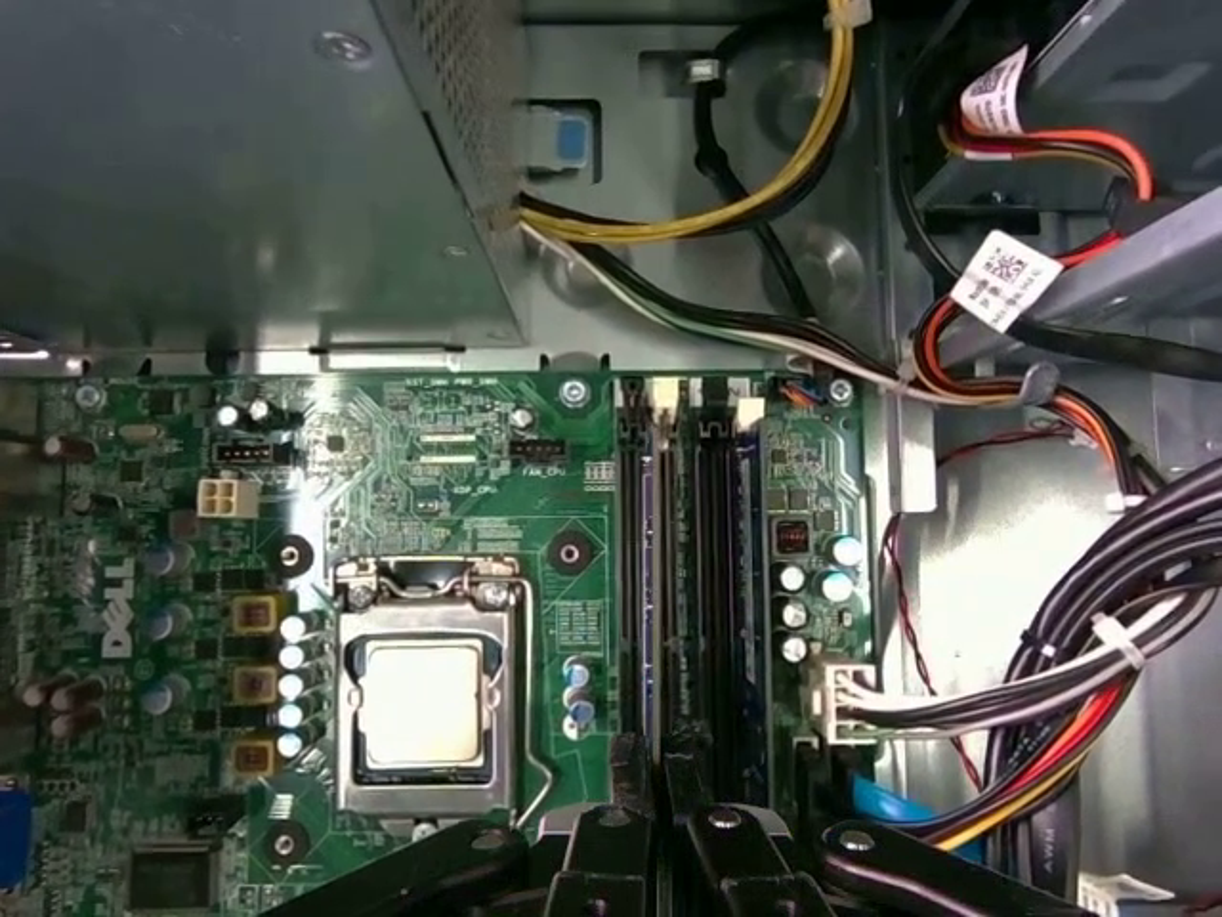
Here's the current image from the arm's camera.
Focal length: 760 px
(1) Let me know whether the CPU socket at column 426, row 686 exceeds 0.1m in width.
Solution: no
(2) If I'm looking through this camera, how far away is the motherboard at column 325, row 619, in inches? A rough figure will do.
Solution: 8in
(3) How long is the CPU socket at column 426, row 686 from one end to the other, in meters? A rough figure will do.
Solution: 0.07m
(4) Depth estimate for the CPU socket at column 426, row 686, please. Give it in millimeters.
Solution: 195mm
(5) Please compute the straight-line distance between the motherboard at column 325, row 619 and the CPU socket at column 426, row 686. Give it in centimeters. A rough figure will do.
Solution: 3cm
